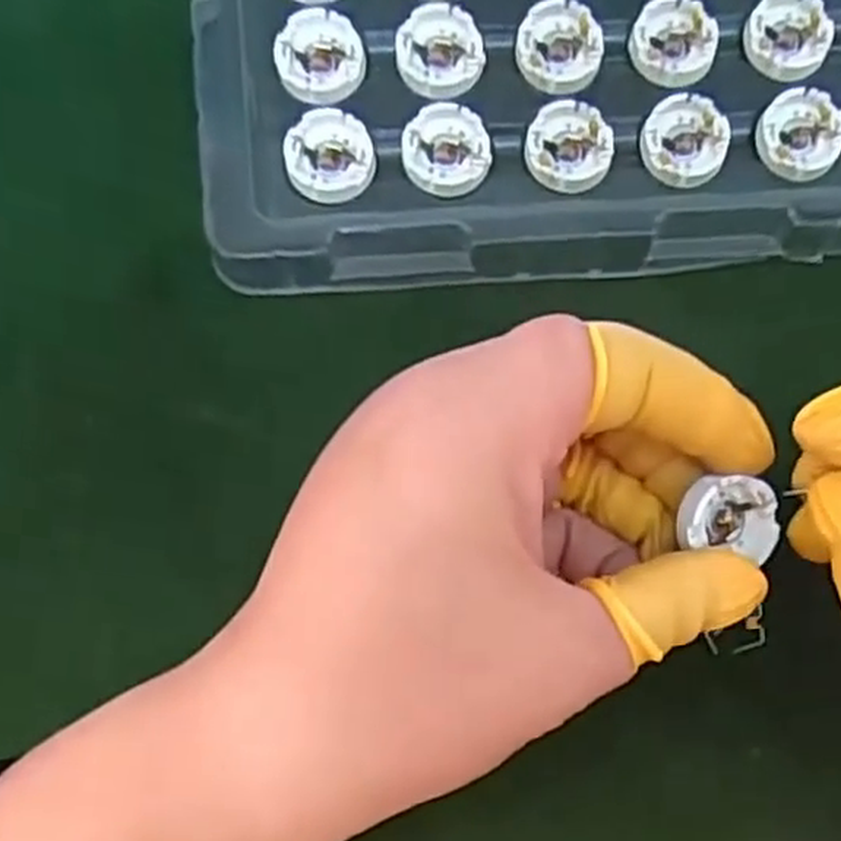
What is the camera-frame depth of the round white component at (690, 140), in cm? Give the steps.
Edge pixels: (685, 92), (685, 189)
True span parallel to the image plane ≈ 2.6 cm
Span in pixels = 189 − 92 = 97 px
Focal length ≈ 950 px
Distance = focal length × true span / span in pixels = 950 × 2.6 / 97 = 25.5 cm
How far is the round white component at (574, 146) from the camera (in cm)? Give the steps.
Edge pixels: (569, 98), (569, 194)
True span parallel to the image plane ≈ 2.5 cm
Span in pixels = 194 − 98 = 96 px
Distance = focal length × true span / span in pixels = 950 × 2.5 / 96 = 24.7 cm
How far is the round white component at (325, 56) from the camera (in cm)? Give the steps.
Edge pixels: (319, 8), (319, 105)
True span parallel to the image plane ≈ 2.6 cm
Span in pixels = 105 − 8 = 97 px
Distance = focal length × true span / span in pixels = 950 × 2.6 / 97 = 25.5 cm
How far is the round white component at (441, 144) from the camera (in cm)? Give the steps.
Edge pixels: (446, 102), (446, 198)
True span parallel to the image plane ≈ 2.5 cm
Span in pixels = 198 − 102 = 96 px
Distance = focal length × true span / span in pixels = 950 × 2.5 / 96 = 24.7 cm
